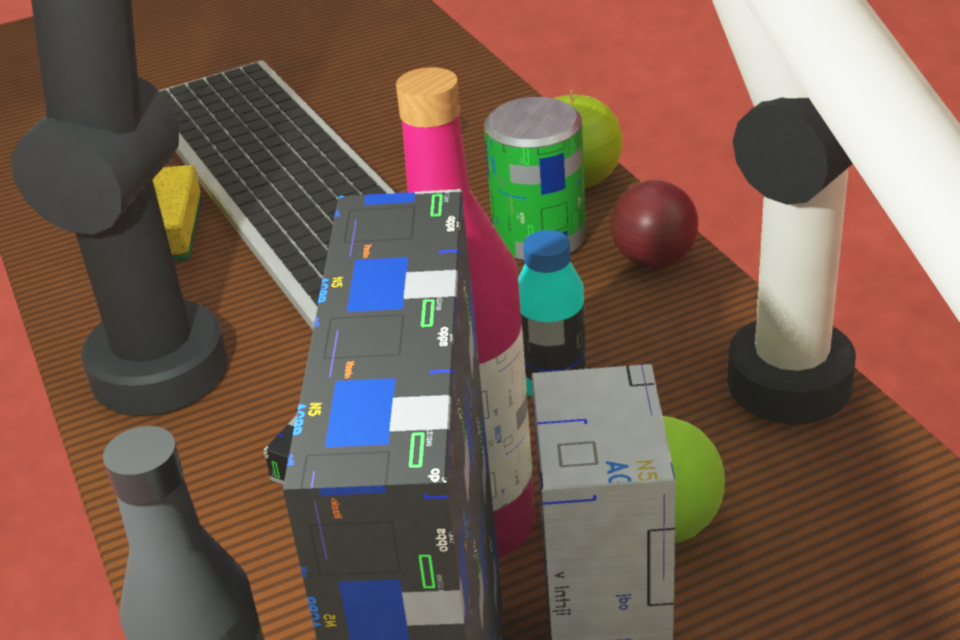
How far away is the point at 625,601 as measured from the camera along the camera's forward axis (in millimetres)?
663

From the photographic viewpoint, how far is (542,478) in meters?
0.622

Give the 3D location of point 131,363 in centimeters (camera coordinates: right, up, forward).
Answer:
(-24.1, -3.0, 93.8)

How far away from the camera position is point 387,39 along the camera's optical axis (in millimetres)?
1404

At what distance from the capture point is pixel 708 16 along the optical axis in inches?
111.94

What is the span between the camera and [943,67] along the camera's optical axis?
2587 mm

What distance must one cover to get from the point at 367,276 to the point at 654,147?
1.923 metres

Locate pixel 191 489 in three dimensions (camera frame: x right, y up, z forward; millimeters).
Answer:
(-188, -111, 883)

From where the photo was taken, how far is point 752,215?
223.0 centimetres

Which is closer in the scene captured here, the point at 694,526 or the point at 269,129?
the point at 694,526

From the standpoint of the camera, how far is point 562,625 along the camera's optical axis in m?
0.673

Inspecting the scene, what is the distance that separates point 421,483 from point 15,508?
1.480 meters

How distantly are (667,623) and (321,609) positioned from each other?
234 millimetres

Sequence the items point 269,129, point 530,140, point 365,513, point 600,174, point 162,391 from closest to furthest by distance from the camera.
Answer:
point 365,513
point 162,391
point 530,140
point 600,174
point 269,129

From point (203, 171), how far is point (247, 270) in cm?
14.9

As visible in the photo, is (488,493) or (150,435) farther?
(488,493)

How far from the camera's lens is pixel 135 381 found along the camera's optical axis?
925mm
